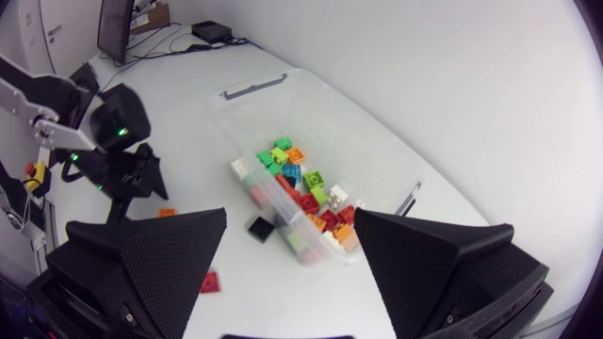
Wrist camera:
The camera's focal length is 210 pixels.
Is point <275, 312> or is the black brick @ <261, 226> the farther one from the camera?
the black brick @ <261, 226>
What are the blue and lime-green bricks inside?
The clear plastic bin.
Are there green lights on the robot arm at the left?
Yes, small green lights are glowing on the robot arm at the left.
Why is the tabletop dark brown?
The tabletop isn't dark brown, it's white.
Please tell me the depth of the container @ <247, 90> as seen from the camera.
318mm
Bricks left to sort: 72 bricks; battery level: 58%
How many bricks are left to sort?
72 bricks.
